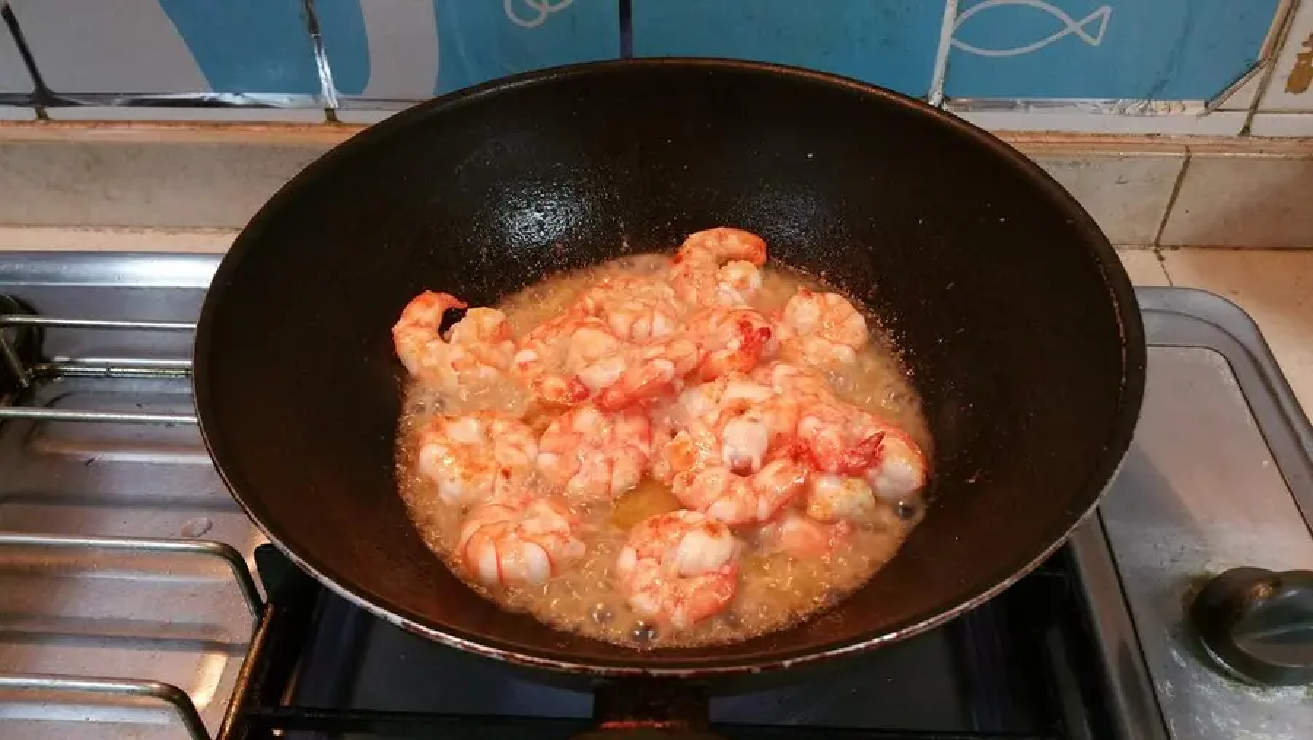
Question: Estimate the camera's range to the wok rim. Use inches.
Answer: about 16.2 inches

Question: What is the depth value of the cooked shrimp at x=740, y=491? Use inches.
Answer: about 20.6 inches

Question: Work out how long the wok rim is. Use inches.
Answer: about 11.1 inches

